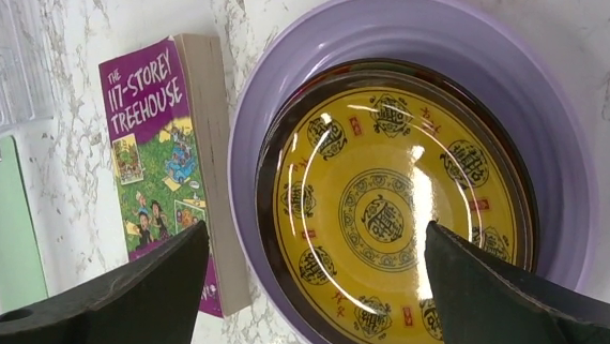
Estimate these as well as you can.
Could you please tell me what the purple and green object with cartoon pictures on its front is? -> A paperback book
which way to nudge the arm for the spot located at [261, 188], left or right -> left
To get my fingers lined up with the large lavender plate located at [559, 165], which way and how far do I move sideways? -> right by 9.9 centimeters
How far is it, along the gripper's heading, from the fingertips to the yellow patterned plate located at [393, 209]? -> 4.4 centimeters
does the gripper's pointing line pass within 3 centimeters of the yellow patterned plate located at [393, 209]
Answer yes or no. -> no
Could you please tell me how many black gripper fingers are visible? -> There are two black gripper fingers visible.
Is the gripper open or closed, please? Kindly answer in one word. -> Open
